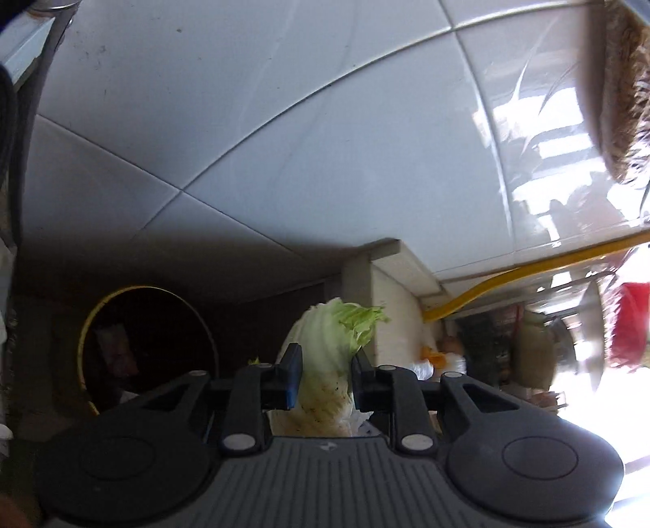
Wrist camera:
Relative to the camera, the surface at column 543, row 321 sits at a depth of 19in.
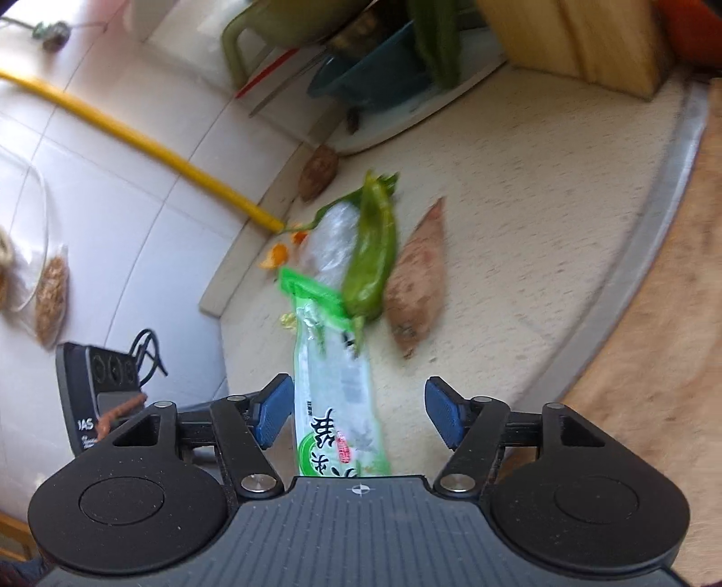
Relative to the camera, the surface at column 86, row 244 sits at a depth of 15in.
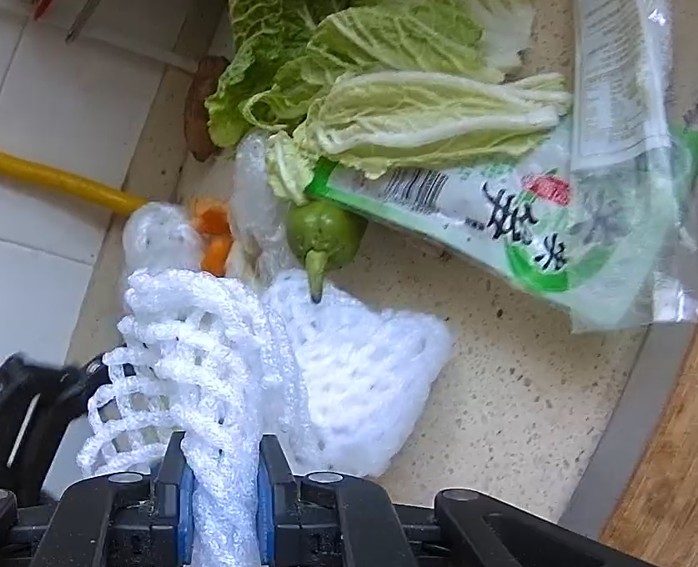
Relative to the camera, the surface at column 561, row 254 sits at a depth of 7in.
